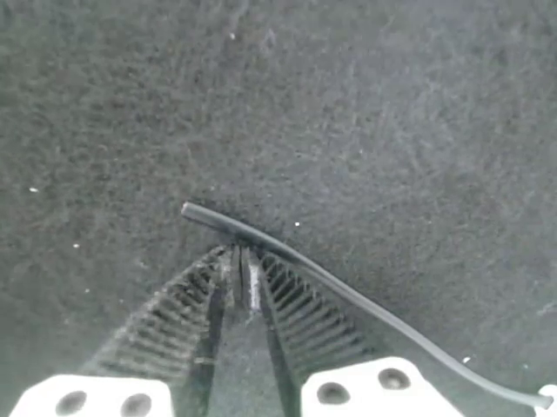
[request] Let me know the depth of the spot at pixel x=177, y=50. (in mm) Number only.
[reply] 100
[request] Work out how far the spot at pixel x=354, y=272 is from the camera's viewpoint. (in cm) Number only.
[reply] 12.2
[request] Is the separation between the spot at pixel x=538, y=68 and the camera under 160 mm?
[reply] yes
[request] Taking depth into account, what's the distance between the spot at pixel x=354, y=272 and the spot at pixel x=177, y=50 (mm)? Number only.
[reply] 81
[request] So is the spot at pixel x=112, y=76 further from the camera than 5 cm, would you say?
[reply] yes
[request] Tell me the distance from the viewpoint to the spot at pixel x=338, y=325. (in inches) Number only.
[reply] 3.7
